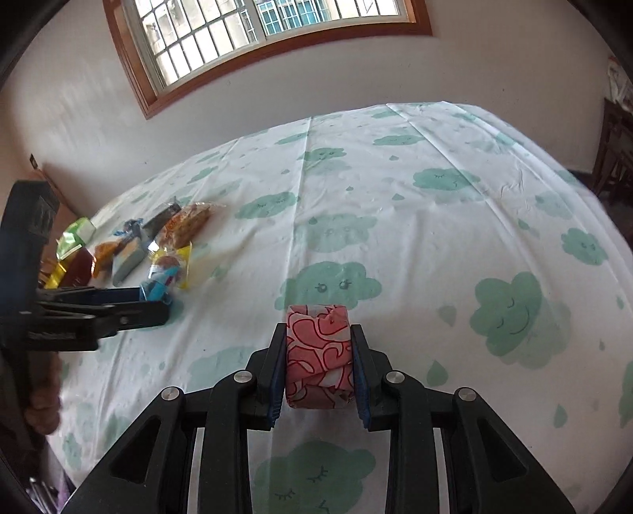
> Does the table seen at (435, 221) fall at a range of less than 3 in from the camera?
No.
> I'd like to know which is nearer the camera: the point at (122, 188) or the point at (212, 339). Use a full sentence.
Between the point at (122, 188) and the point at (212, 339), the one closer to the camera is the point at (212, 339).
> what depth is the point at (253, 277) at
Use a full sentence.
The picture puts the point at (253, 277) at a depth of 7.2 in.
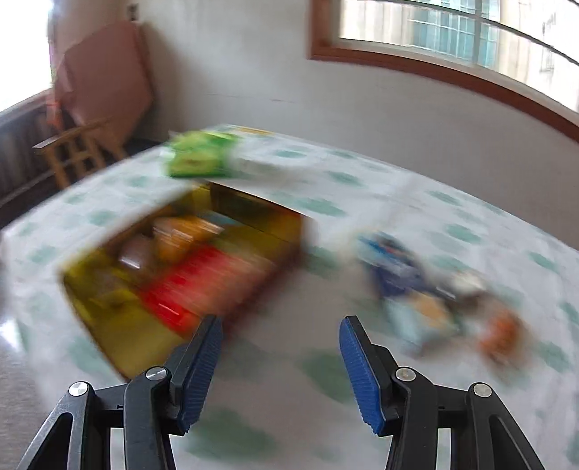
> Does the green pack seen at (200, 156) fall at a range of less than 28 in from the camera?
Yes.
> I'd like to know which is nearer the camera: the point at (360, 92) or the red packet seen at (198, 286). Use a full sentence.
Between the point at (360, 92) and the red packet seen at (198, 286), the one closer to the camera is the red packet seen at (198, 286).
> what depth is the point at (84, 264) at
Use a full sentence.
The picture puts the point at (84, 264) at a depth of 9.4 in.
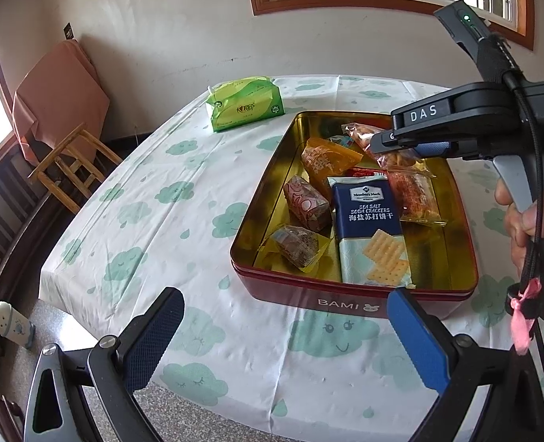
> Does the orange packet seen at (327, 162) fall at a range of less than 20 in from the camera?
Yes.
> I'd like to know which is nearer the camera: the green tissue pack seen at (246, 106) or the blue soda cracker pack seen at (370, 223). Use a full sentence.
Between the green tissue pack seen at (246, 106) and the blue soda cracker pack seen at (370, 223), the one closer to the camera is the blue soda cracker pack.
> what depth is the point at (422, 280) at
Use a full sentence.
The picture puts the point at (422, 280) at a depth of 6.8 in.
